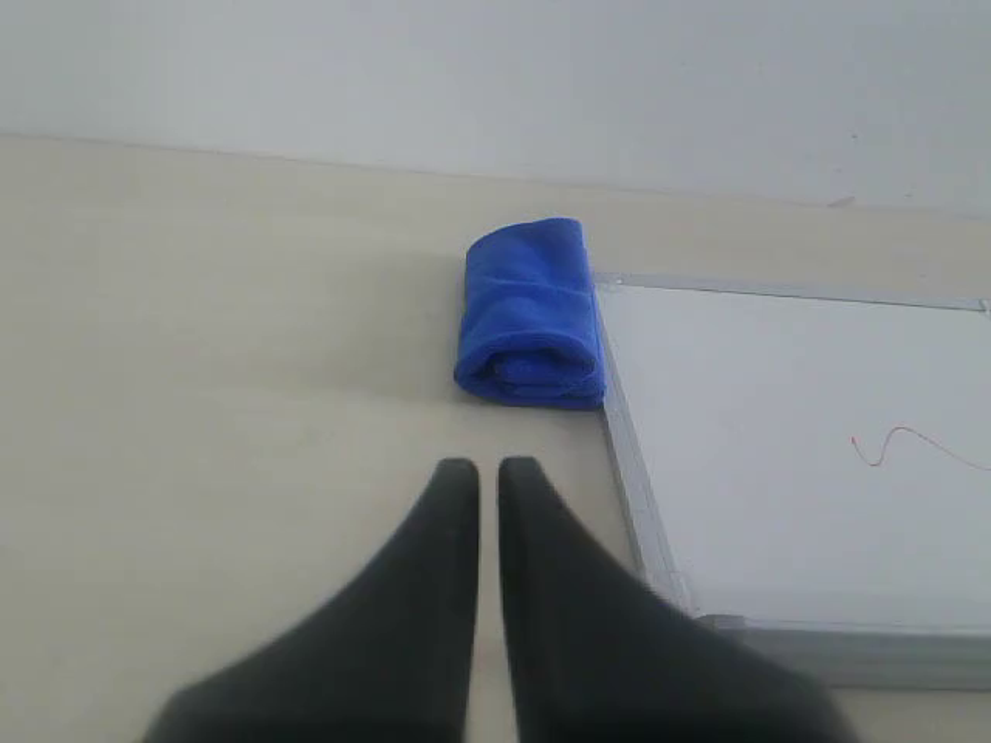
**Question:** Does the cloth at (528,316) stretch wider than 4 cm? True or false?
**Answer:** True

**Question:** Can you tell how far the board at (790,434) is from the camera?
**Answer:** 43.1 cm

